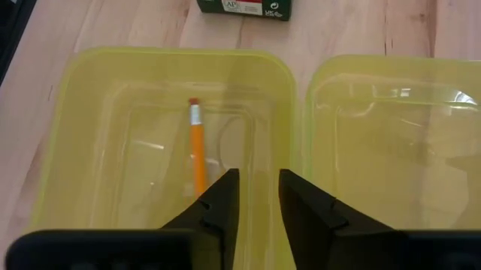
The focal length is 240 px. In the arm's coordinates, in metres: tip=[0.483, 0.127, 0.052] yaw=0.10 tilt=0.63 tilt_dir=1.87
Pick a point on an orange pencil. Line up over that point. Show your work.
Orange pencil: at (196, 122)
Spot straight below the gripper: (266, 185)
Offset right in the image ≈ -0.050 m
Offset up in the image ≈ 0.045 m
Image right, in the arm's axes = (cos(yaw), sin(yaw)) = (cos(0.10), sin(0.10)) = (0.995, 0.100)
Image up, in the arm's axes = (-sin(yaw), cos(yaw)) = (-0.100, 0.995)
Move = offset right × image right + offset up × image up = -0.050 × (0.995, 0.100) + 0.045 × (-0.100, 0.995) = (-0.054, 0.040) m
Goal = tip + move = (0.483, 0.127) + (-0.054, 0.040) = (0.429, 0.167) m
Distance to move = √((-0.054)² + 0.040²) = 0.067 m
Lined up before the move (within 0.02 m)? 0.067 ≥ 0.02, so no
